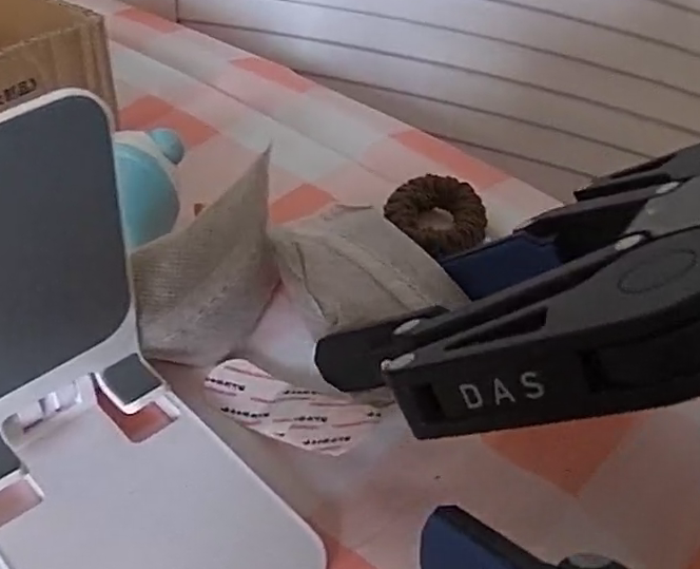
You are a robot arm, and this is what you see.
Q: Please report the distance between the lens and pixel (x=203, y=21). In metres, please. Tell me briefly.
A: Looking through the camera, pixel (x=203, y=21) is about 0.511 m away.
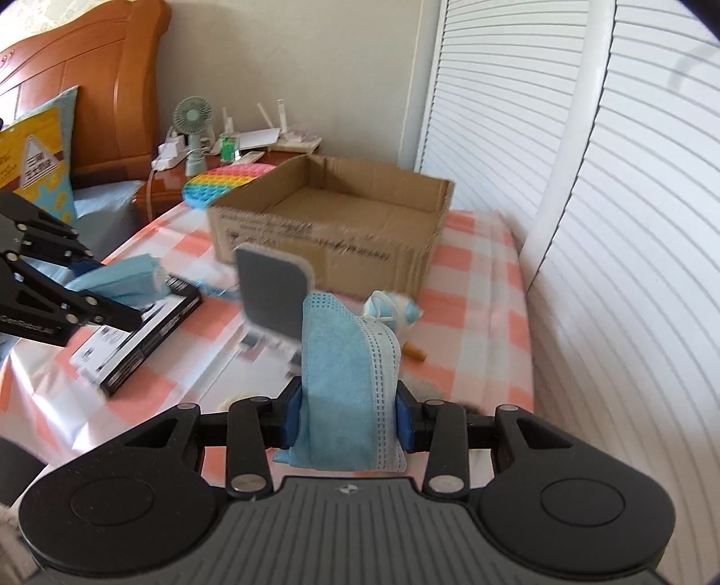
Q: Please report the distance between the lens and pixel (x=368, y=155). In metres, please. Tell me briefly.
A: Looking through the camera, pixel (x=368, y=155) is about 1.084 m away.
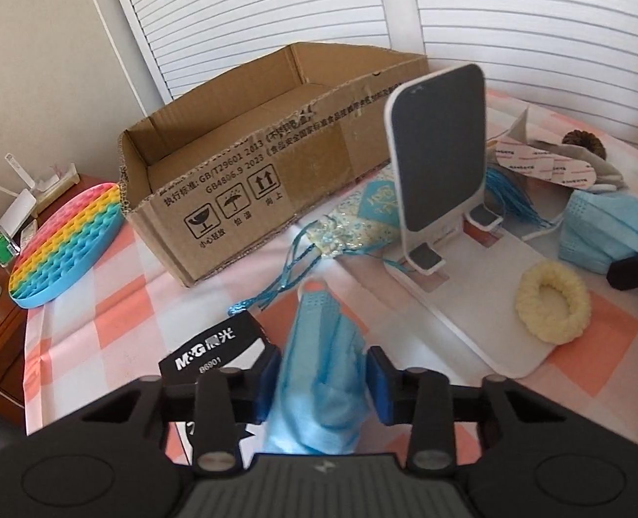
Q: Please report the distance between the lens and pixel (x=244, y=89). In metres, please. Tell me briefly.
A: Looking through the camera, pixel (x=244, y=89) is about 0.428 m away.
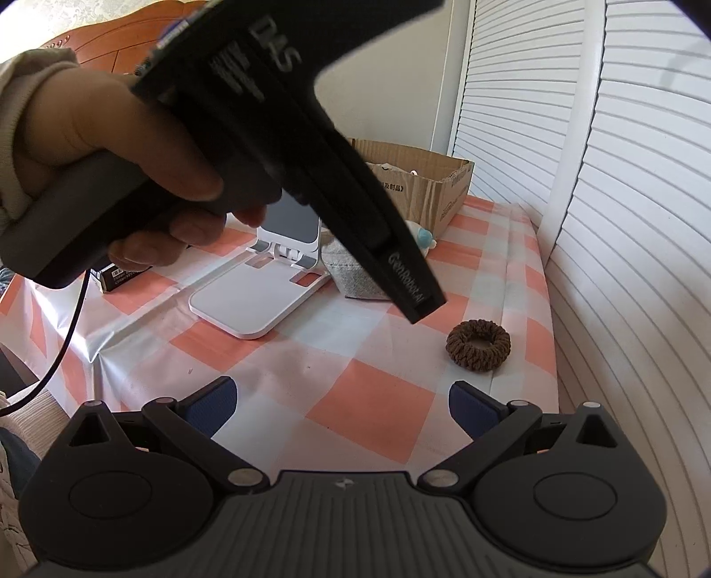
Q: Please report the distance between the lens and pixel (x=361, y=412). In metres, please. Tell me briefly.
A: Looking through the camera, pixel (x=361, y=412) is about 0.171 m away.
